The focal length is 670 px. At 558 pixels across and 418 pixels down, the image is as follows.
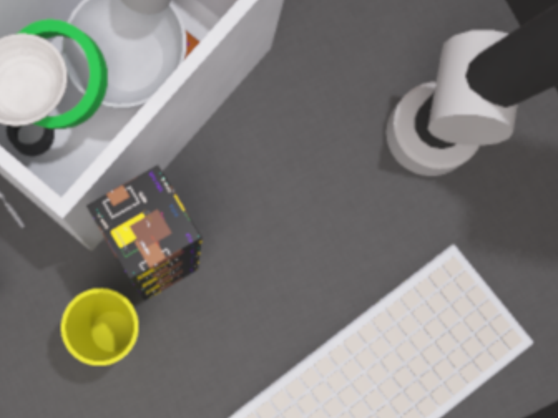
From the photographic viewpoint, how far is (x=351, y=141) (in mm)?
761

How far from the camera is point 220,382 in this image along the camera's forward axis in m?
0.684

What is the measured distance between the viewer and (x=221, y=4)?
73.9cm

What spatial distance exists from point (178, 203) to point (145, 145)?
0.324ft

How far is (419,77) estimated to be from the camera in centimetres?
78.8

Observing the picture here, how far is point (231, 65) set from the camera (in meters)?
0.674

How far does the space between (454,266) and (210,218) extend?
26.0 cm

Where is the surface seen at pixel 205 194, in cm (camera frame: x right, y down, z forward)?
(-8.0, -1.5, 72.6)

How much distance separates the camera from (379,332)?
0.704 meters

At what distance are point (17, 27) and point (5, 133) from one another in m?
0.115

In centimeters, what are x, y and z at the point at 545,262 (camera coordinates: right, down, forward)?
(28.2, 6.0, 76.0)

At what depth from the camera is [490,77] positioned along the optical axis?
596 mm

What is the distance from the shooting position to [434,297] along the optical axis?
717 mm
